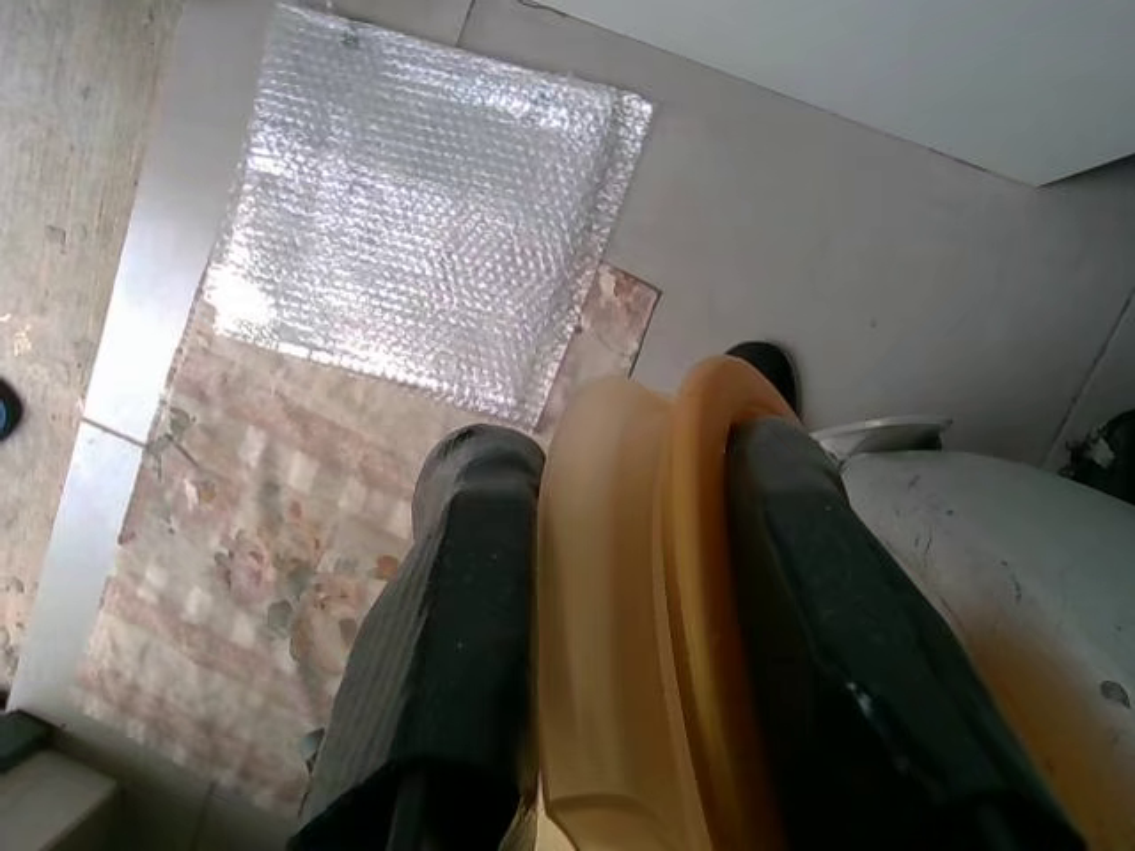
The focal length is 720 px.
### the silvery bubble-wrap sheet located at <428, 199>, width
322 mm.

